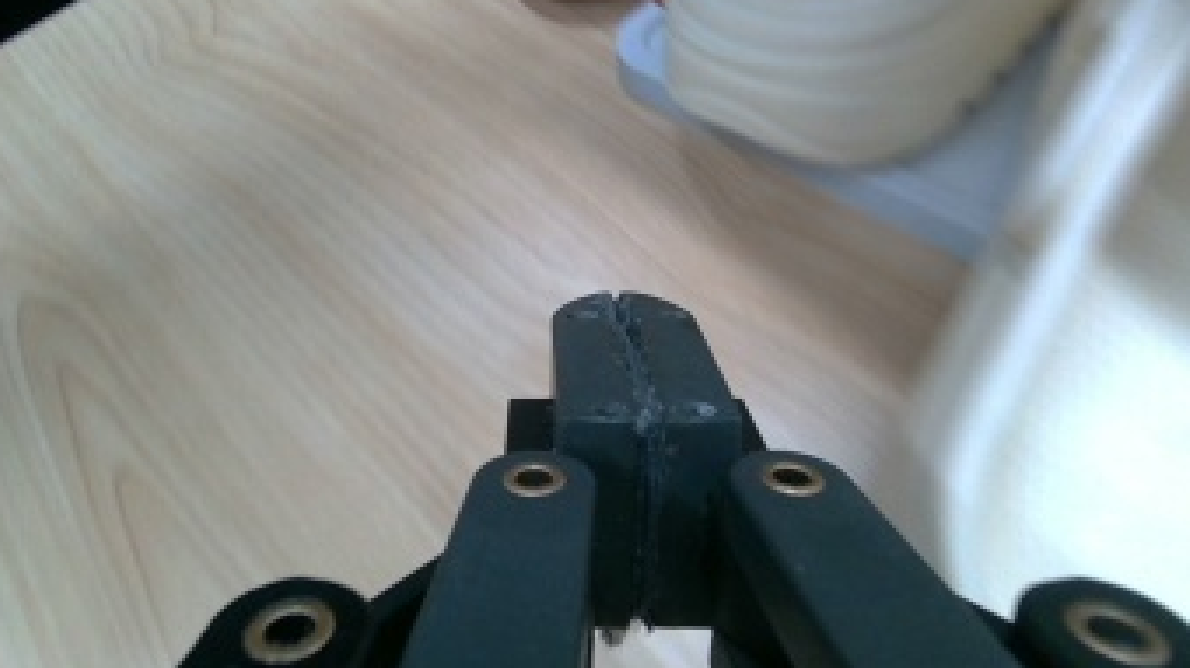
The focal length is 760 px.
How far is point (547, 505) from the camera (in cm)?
7.0
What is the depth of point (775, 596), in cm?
6.4
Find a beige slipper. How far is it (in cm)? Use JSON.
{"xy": [866, 19], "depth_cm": 17.2}
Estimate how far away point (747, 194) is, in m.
0.226
